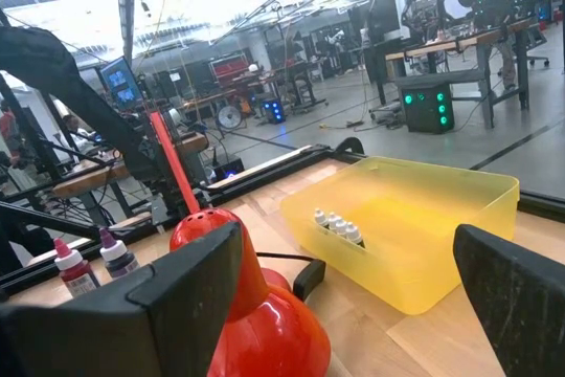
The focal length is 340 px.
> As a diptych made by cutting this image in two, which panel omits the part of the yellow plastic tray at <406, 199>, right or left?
left
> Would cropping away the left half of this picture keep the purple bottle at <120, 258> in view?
no
